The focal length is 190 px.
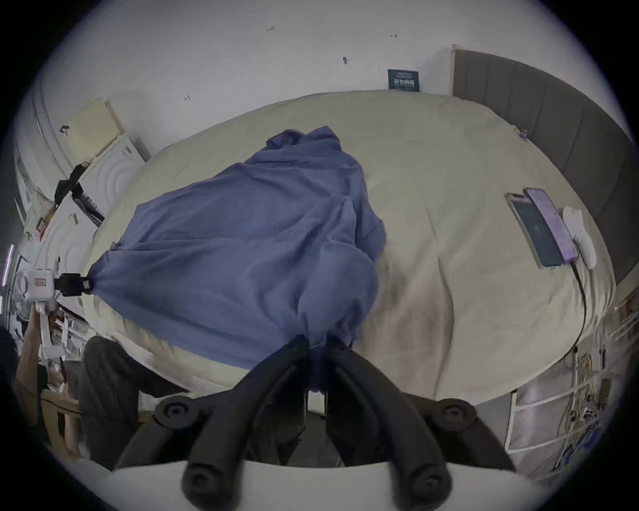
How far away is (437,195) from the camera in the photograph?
221 mm

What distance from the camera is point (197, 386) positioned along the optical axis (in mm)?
162

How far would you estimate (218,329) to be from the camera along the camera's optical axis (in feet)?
0.60

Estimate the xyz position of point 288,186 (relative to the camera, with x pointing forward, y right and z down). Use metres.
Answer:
(0.258, -0.045, -0.100)

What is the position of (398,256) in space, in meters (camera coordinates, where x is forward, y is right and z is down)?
(0.188, 0.083, 0.000)

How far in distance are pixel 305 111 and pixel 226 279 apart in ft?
2.00

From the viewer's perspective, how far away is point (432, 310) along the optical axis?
0.15m

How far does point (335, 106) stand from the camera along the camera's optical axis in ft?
1.69

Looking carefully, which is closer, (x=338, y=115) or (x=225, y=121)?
(x=338, y=115)

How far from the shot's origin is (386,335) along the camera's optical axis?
0.15 metres

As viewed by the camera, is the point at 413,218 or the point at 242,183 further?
the point at 242,183

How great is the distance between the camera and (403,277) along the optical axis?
175mm

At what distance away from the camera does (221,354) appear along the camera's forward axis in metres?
0.17

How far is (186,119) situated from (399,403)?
5.066 ft

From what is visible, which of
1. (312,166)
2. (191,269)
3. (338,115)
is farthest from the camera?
(338,115)

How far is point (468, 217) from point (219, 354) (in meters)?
0.34

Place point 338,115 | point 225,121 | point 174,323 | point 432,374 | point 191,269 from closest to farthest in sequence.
point 432,374, point 174,323, point 191,269, point 338,115, point 225,121

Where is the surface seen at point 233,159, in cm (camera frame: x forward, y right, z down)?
(38.3, -20.4, -22.8)

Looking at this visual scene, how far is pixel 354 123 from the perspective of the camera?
381mm

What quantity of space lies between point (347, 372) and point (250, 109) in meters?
1.26

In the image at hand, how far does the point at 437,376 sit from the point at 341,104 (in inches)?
29.48

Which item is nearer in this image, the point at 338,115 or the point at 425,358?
the point at 425,358

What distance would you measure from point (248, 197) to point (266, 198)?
0.04 metres
